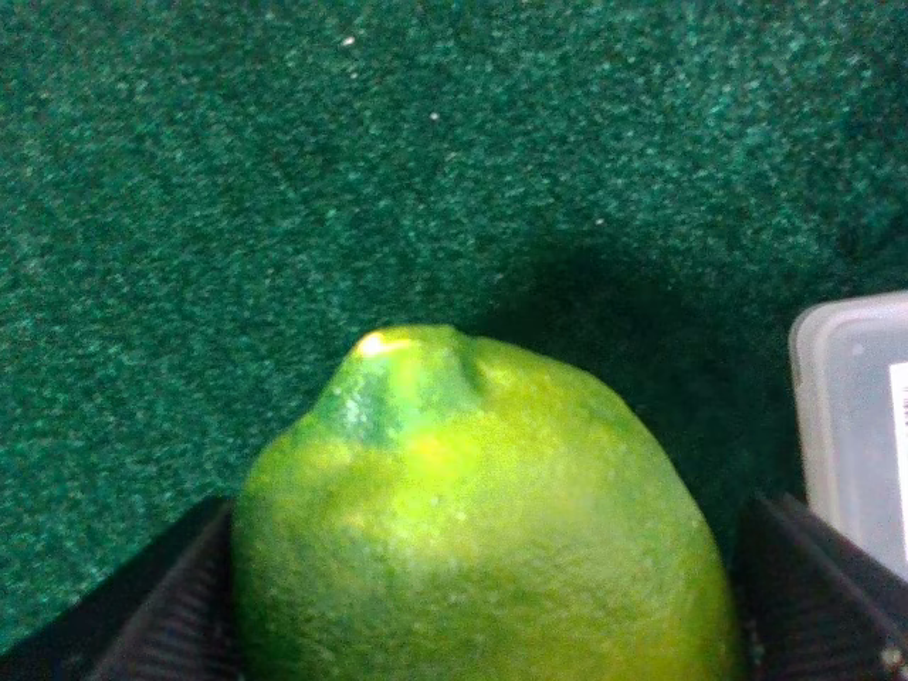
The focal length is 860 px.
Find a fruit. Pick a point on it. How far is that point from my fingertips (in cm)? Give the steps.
Where the fingertips would meet: at (485, 555), depth ≈ 12.4 cm
Fruit: at (468, 517), depth ≈ 8.8 cm
Ahead = object depth − fingertip depth = 8.8 − 12.4 = -3.6 cm
Right of the fingertips ≈ -0.3 cm
Down from the fingertips ≈ -1.3 cm
Straight-line distance = √(ahead² + right² + down²) = √((-3.6)² + (-0.3)² + (-1.3)²) = 3.8 cm
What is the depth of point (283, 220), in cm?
15.4
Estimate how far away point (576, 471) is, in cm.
9.3
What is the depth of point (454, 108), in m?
0.15
